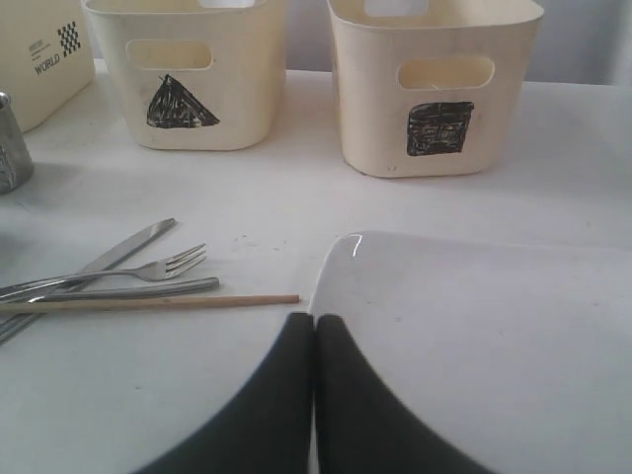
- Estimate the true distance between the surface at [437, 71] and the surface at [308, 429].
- 0.512 m
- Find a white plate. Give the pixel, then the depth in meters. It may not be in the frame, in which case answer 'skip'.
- [474, 337], 0.328 m
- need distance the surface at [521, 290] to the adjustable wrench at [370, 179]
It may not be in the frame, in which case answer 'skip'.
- skip
